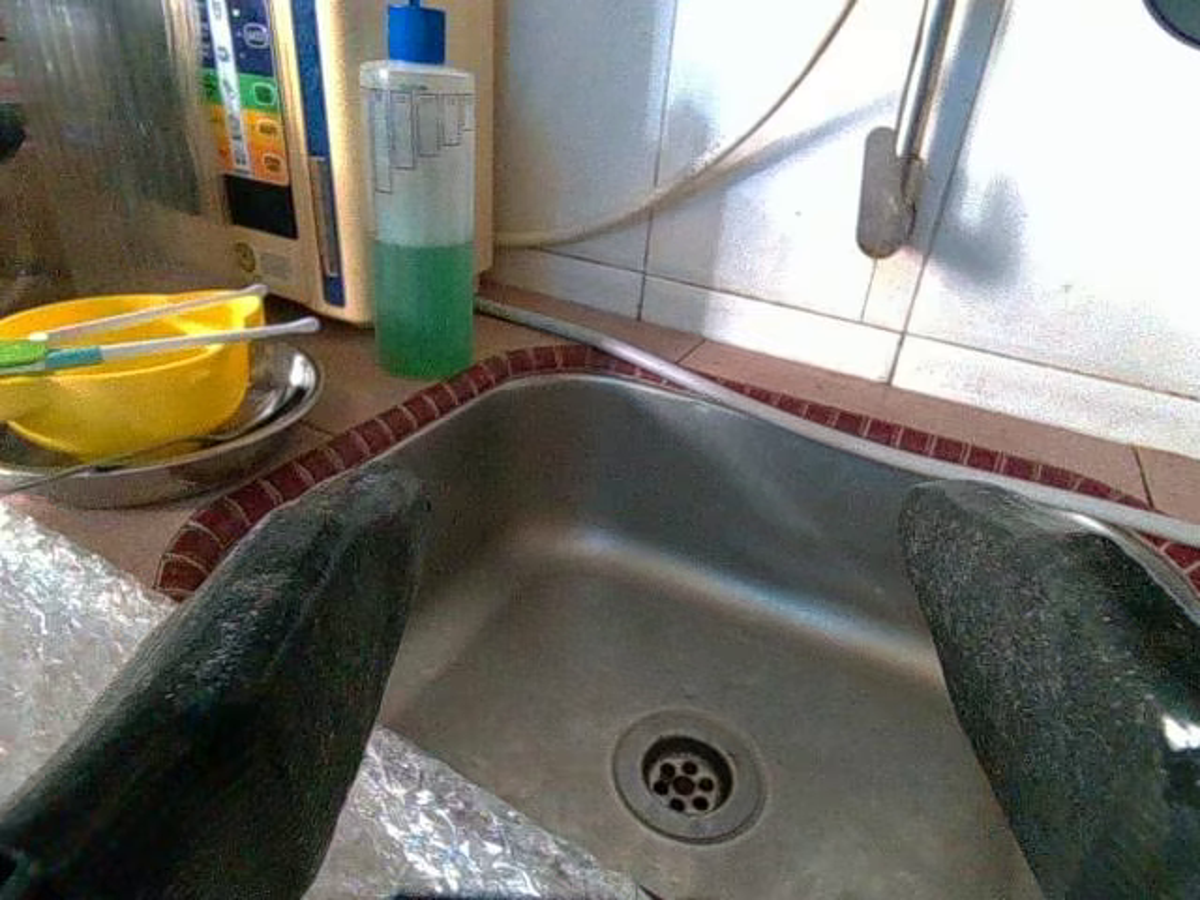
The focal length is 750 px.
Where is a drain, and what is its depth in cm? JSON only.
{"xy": [685, 773], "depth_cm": 43.4}
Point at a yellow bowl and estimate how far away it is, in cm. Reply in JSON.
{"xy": [132, 404], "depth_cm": 31.5}
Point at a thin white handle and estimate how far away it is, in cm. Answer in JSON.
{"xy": [109, 323], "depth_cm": 34.9}
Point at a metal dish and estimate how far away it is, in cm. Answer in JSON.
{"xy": [285, 375], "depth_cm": 38.8}
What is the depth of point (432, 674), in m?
0.464
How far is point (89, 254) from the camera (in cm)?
45.6
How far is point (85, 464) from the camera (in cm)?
31.8
